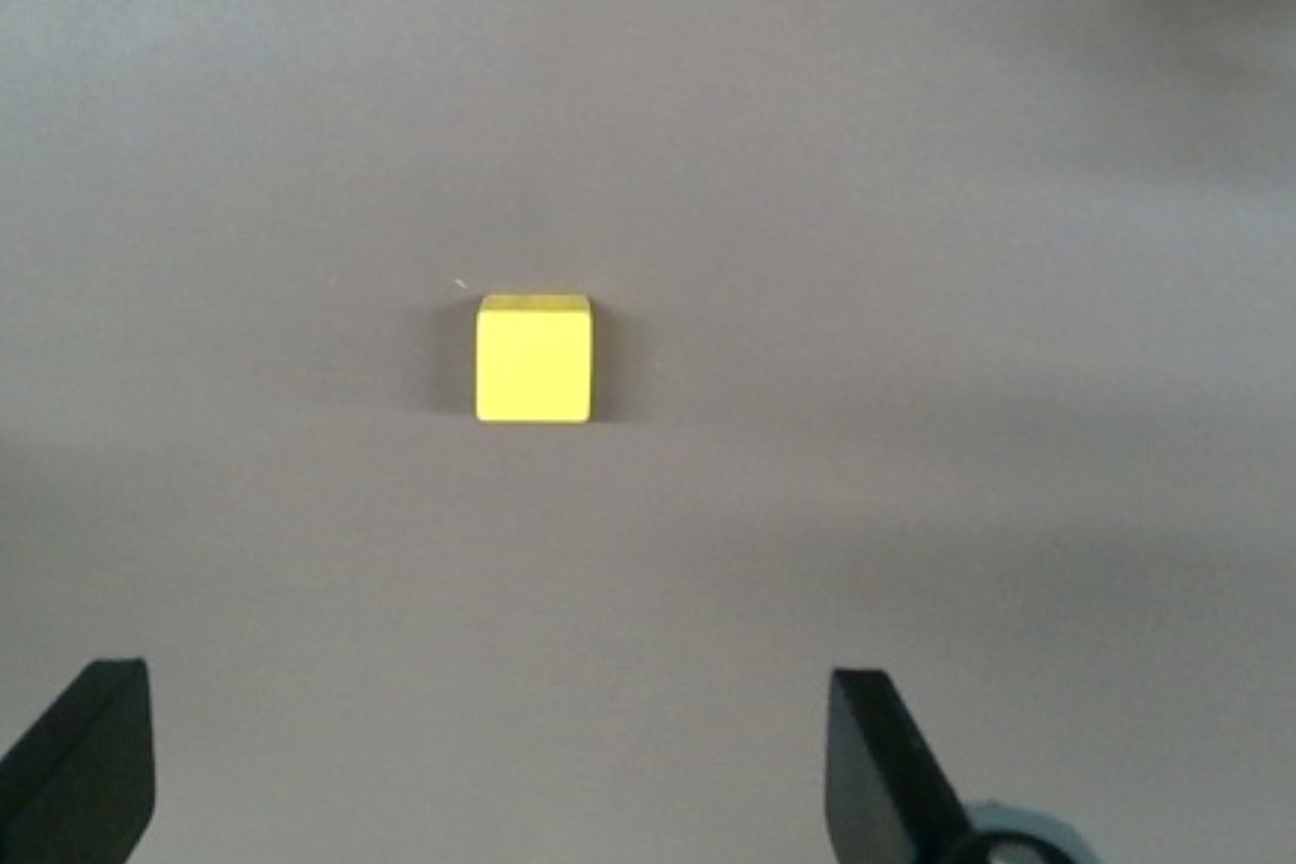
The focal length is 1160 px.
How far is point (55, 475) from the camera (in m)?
0.570
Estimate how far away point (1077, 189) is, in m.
0.538
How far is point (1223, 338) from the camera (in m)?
0.547
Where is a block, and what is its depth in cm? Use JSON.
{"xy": [537, 359], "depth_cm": 50.4}
